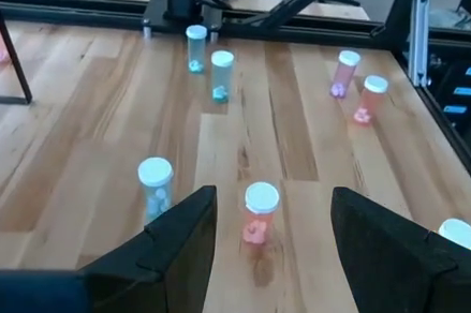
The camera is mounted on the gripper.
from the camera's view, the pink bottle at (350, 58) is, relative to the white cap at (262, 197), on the right.
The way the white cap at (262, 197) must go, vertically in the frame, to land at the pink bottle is up.
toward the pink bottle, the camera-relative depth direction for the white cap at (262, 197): farther
